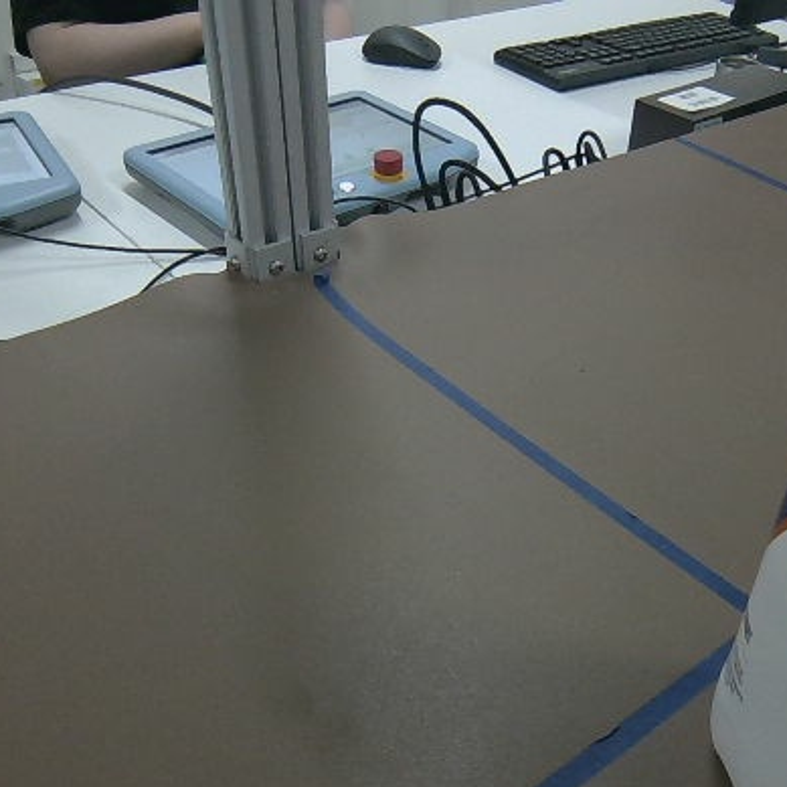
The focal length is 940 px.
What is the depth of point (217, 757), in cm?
34.1
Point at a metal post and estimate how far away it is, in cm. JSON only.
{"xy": [266, 65], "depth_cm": 51.8}
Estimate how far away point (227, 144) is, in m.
0.539
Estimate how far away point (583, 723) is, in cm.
36.0
